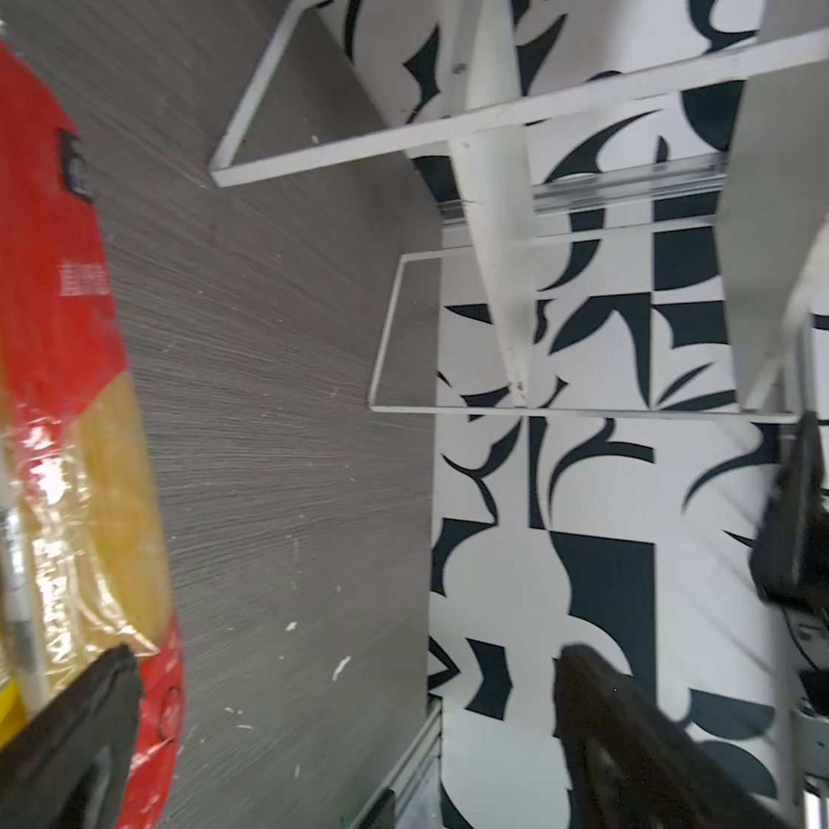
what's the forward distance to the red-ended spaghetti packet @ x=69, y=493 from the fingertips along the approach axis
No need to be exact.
approx. 0.09 m

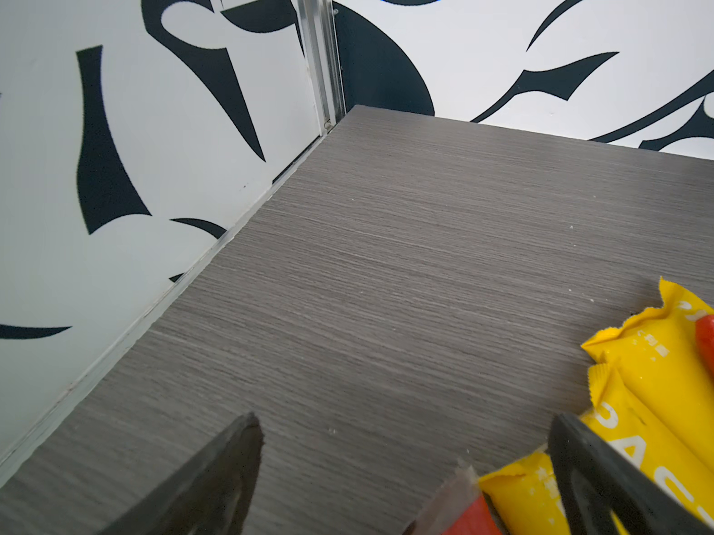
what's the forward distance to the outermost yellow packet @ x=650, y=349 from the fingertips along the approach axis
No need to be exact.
approx. 0.07 m

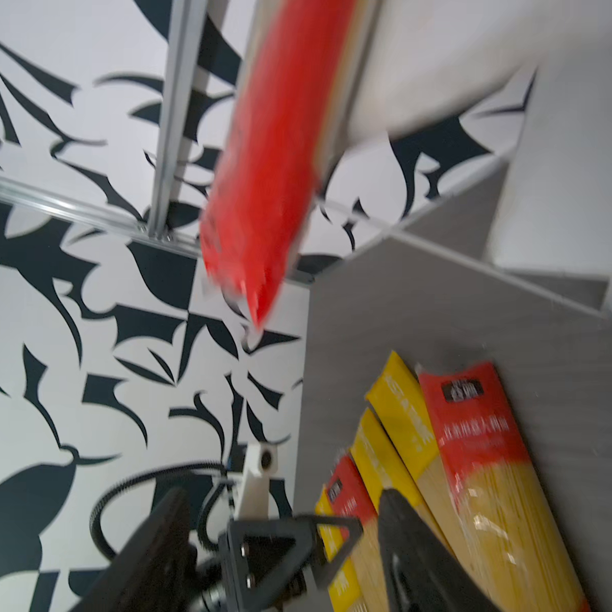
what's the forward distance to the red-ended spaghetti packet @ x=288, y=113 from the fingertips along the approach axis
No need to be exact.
approx. 0.05 m

